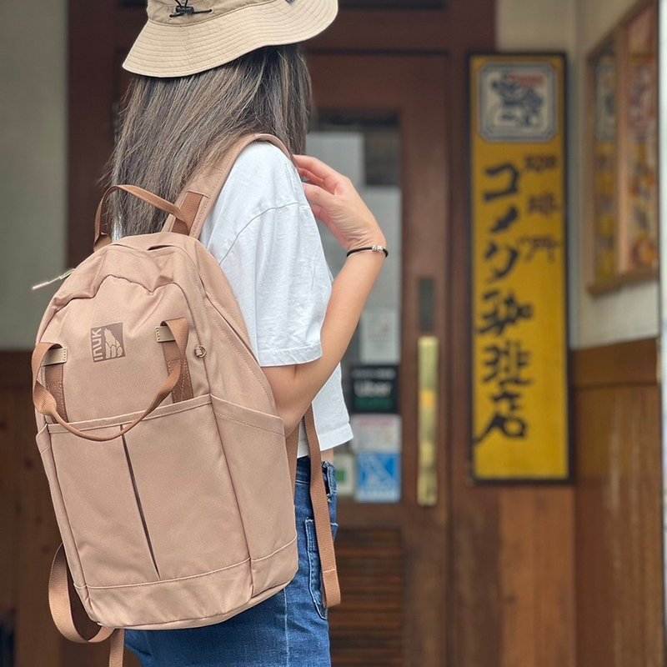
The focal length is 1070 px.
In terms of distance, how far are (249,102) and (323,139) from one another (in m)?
2.27

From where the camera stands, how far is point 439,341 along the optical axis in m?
3.61

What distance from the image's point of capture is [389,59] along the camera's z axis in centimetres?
363

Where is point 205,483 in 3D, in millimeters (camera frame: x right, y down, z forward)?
(-142, 167, 1187)

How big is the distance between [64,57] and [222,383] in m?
2.71

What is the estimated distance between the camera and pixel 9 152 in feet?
11.7

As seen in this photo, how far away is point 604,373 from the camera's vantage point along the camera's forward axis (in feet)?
10.8

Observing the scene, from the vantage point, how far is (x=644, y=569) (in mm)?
2932

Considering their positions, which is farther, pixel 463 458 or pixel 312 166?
pixel 463 458

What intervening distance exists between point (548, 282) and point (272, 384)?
248 cm

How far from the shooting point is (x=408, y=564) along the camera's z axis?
11.7ft

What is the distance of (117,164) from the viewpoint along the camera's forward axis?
145cm

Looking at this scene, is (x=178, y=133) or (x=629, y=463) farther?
(x=629, y=463)

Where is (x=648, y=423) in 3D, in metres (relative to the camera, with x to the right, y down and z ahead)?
(0.86, 0.25, 2.91)

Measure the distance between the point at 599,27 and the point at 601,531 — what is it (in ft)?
5.16

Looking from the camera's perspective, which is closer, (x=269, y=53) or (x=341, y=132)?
(x=269, y=53)

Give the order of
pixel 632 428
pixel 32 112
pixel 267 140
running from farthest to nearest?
pixel 32 112
pixel 632 428
pixel 267 140

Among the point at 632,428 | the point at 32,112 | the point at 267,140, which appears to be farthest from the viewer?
the point at 32,112

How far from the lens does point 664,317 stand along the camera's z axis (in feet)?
8.55

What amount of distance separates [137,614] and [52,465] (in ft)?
0.66

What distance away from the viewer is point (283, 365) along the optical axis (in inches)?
49.0

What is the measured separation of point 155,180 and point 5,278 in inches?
92.8

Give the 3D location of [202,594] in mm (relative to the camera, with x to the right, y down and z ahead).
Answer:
(-147, 292, 1197)
